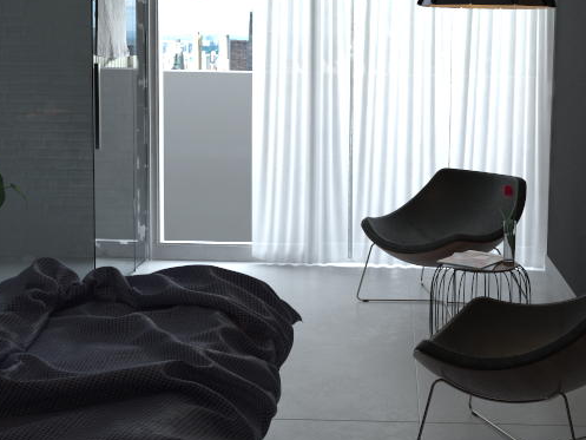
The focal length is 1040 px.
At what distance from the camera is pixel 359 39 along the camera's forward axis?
6329 mm

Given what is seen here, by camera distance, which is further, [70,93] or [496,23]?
[496,23]

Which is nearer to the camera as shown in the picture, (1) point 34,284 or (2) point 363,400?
(1) point 34,284

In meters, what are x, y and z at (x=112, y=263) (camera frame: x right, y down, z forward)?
(-0.99, 0.24, 5.87)

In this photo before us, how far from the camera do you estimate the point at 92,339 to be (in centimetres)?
317

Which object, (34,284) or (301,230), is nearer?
(34,284)

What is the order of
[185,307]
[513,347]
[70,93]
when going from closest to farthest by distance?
1. [185,307]
2. [513,347]
3. [70,93]

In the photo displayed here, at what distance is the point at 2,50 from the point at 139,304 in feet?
8.14

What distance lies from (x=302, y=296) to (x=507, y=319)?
208 centimetres

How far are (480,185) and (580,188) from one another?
0.67 metres

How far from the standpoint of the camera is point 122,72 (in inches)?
234

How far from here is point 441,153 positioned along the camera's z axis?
639 centimetres

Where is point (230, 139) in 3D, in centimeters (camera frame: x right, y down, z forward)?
(-39, -51, 662)

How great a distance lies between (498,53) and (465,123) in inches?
18.5

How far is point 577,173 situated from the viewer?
5403 millimetres

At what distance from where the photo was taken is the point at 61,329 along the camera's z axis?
3258mm

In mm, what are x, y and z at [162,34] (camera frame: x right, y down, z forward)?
(-815, -1159, 6543)

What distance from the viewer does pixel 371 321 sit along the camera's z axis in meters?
5.30

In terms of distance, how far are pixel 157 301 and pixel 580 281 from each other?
8.91 ft

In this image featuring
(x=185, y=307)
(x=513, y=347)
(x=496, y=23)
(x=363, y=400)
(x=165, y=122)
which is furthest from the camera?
(x=165, y=122)

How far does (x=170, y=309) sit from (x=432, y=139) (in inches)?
133

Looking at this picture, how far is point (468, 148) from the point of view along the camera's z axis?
6.38m

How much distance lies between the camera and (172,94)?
6.61 m
